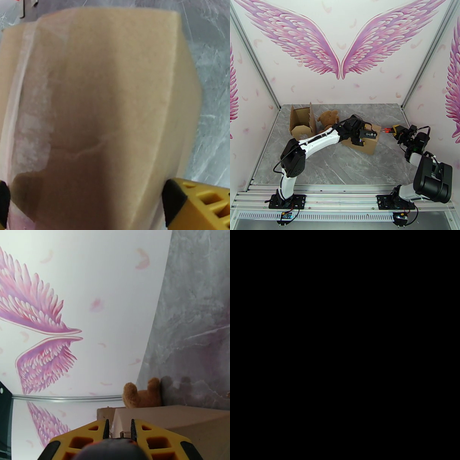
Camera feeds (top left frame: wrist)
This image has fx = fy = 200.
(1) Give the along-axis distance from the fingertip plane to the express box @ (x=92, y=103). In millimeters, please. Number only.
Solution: 11
